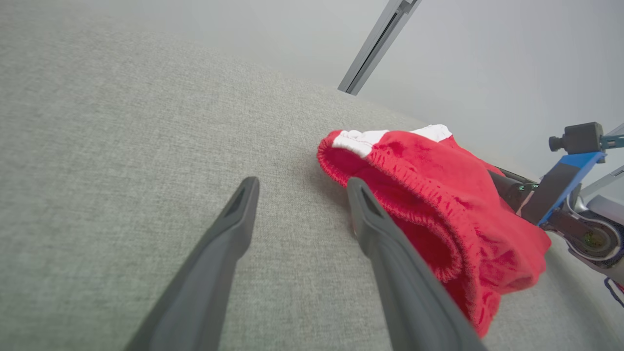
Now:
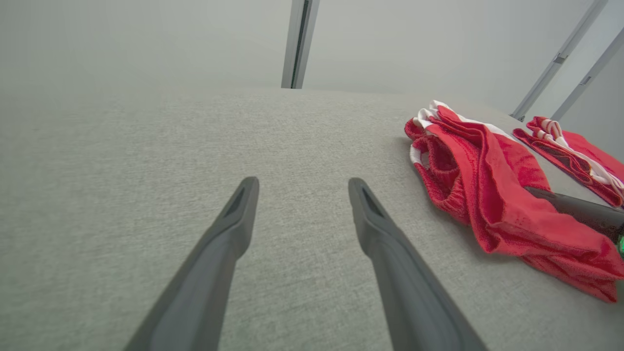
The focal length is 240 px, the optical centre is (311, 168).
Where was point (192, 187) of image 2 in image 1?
[324, 211]
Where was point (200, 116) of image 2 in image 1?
[311, 118]
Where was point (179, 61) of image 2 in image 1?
[253, 31]
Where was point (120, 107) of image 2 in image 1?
[232, 81]
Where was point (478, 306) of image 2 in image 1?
out of view
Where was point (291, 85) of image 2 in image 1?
[347, 90]
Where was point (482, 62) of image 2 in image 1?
[531, 124]
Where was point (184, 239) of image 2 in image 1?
[327, 276]
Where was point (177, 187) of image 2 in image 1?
[310, 207]
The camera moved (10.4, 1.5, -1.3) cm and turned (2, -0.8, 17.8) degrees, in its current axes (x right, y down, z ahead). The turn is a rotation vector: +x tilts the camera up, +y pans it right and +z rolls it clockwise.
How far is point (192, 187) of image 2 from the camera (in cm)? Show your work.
In image 1: (324, 211)
Lens distortion: small
Without the rotation = (324, 211) rotated by (-2, 0.8, -17.8) degrees = (341, 213)
Shift in x = 341 - 192 = 149 px
Pixels from centre = 341 - 311 = 30 px
Depth = (focal length * move right - pixels from centre * move ahead) / shift = (240 * 10.4 - 30 * (-1.3)) / 149 = (2496 - (-39)) / 149 = 2535 / 149 = 17.0 cm
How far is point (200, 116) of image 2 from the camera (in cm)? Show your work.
In image 1: (311, 118)
Lens distortion: small
Without the rotation = (311, 118) rotated by (-2, 0.8, -17.8) degrees = (300, 128)
Shift in x = 300 - 200 = 100 px
Pixels from centre = 300 - 311 = -11 px
Depth = (focal length * move right - pixels from centre * move ahead) / shift = (240 * 10.4 - (-11) * (-1.3)) / 100 = (2496 - 14.3) / 100 = 2481.7 / 100 = 24.8 cm
